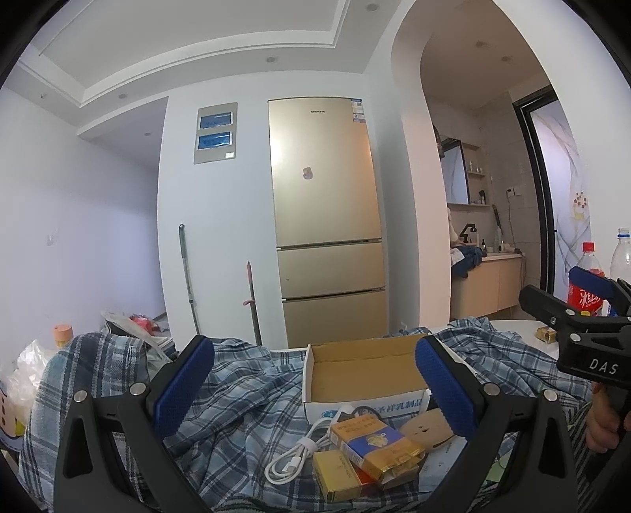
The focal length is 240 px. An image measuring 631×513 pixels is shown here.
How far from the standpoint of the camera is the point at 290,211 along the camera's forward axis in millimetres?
1142

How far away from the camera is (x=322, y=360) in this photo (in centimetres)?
44.4

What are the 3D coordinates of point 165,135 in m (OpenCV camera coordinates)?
(-1.222, -1.062, 1.481)

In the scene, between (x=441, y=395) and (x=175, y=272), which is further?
(x=175, y=272)

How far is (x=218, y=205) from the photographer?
1591mm

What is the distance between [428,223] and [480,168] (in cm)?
122.0

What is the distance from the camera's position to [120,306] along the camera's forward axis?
2335 millimetres

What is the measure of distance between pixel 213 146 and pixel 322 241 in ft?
3.85

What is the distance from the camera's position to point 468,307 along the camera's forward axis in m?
1.37

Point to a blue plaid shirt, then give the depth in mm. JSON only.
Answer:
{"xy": [244, 399], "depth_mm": 295}

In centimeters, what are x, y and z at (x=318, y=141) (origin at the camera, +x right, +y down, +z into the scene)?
(1.6, -63.7, 112.9)

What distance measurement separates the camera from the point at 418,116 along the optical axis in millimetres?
1247

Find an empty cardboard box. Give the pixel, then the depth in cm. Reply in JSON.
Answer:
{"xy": [362, 367], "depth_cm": 41.2}

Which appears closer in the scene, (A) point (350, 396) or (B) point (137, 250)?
(A) point (350, 396)

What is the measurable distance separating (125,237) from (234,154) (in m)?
2.24

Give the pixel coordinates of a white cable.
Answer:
[292,462]

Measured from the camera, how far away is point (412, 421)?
0.23m

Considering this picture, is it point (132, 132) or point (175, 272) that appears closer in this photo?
point (175, 272)

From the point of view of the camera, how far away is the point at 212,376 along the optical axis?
1.152 feet

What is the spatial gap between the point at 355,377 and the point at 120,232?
3414mm
